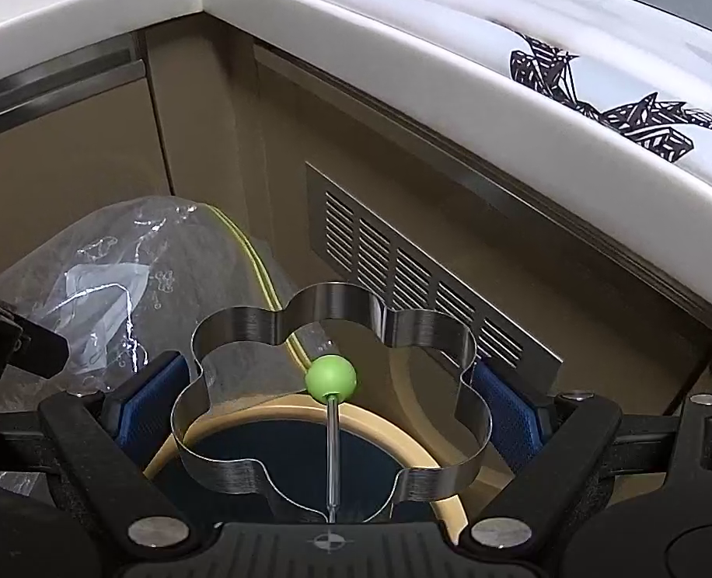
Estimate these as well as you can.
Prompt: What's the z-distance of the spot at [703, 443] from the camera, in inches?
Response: 3

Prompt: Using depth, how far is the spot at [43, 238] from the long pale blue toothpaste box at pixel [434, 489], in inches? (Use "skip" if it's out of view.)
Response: skip

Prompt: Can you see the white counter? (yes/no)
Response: yes

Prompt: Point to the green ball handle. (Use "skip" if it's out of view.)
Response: [332, 378]

